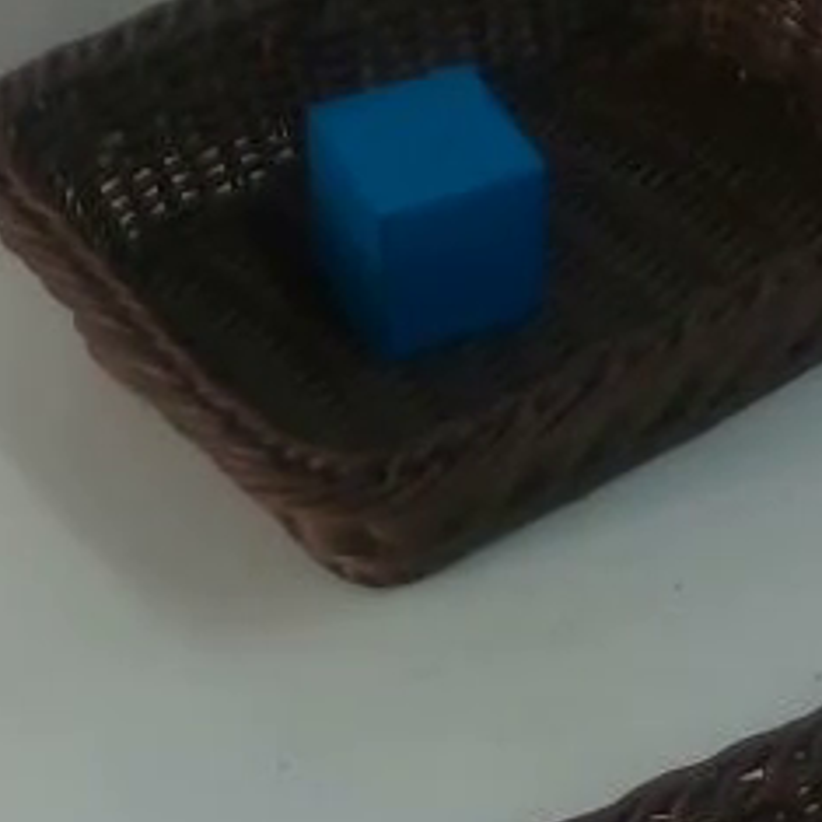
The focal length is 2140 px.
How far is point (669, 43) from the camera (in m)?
0.691
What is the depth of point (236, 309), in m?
0.613
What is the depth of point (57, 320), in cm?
63.3
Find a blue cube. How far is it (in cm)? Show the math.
Pixel: (428, 187)
Edge pixels: (398, 86), (464, 337)
Apparent span = sqrt((464 - 398)^2 + (337 - 86)^2) = 260 px
Physical span: about 6.9 cm
Distance = focal length * physical span / apparent span = 2140 * 6.9 / 260 = 56.8 cm
